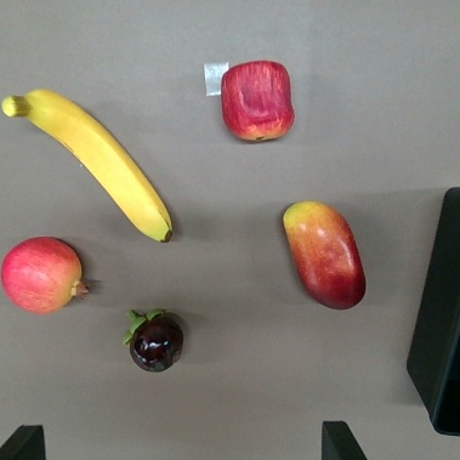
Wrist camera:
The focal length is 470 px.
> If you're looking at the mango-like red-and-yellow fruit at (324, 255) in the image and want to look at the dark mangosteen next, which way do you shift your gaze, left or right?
left
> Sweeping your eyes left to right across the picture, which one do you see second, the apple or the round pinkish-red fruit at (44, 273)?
the apple
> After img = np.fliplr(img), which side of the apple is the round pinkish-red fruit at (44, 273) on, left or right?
right
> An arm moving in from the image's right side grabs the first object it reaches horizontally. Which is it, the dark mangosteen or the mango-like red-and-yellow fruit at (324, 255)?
the mango-like red-and-yellow fruit
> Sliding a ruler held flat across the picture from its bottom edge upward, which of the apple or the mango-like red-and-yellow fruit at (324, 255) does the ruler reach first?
the mango-like red-and-yellow fruit
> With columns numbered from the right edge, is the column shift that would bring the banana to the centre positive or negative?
negative
